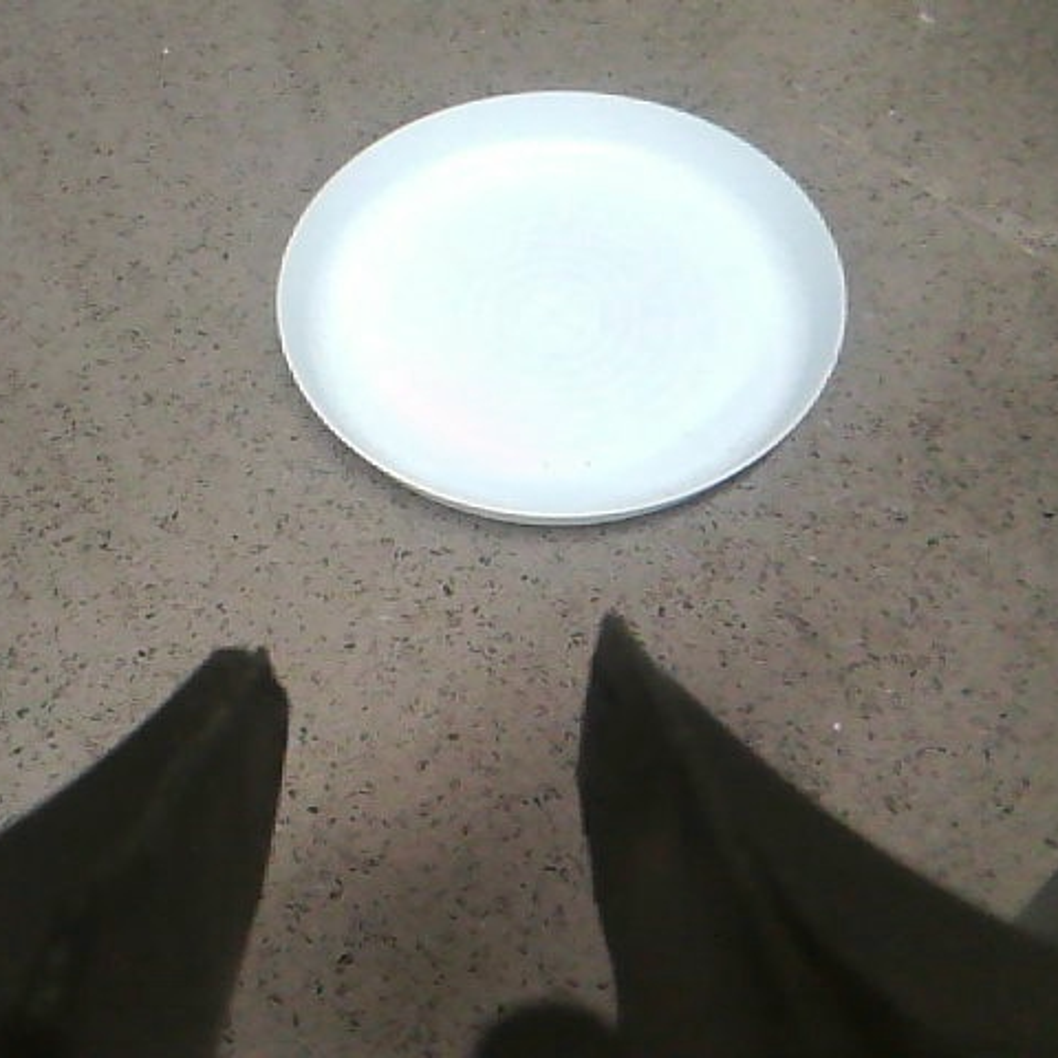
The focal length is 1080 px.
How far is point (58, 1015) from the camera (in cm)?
6.5
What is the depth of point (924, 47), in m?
0.432
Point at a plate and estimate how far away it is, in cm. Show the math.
Location: (560, 307)
Endpoints: (278, 307), (845, 307)
Size in pixels = 845 − 278 = 567 px
Physical size ≈ 18.2 cm
Distance from the camera = focal length × physical size / size in pixels = 1080 × 18.2 / 567 = 34.7 cm
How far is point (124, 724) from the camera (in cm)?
30.3
